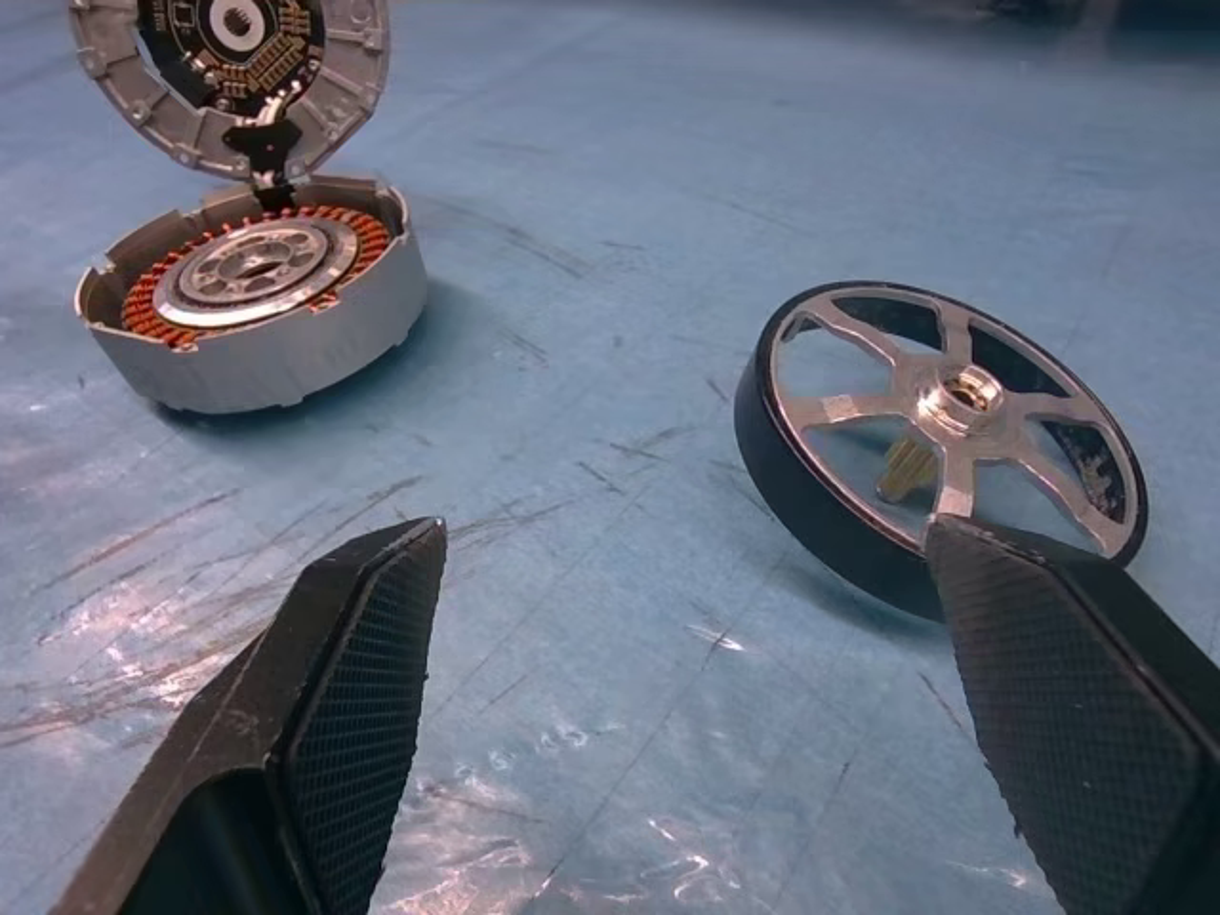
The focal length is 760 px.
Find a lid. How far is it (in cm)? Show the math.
Position in the image: (248, 90)
Endpoints: (103, 90), (380, 90)
Apparent size = 380 - 103 = 277 px
True size ≈ 8.1 cm
Distance = focal length * true size / apparent size = 760 * 8.1 / 277 = 22.2 cm
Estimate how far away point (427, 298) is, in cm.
25.6
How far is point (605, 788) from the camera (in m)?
0.138
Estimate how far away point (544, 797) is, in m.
0.138
